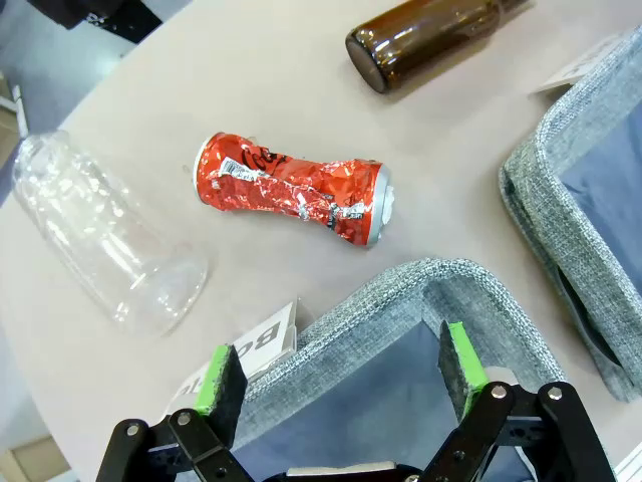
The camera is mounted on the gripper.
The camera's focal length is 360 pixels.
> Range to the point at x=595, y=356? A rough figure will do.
Roughly 21 cm
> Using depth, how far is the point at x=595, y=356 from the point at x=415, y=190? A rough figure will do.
Roughly 19 cm
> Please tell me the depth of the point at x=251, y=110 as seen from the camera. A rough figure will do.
Roughly 27 cm
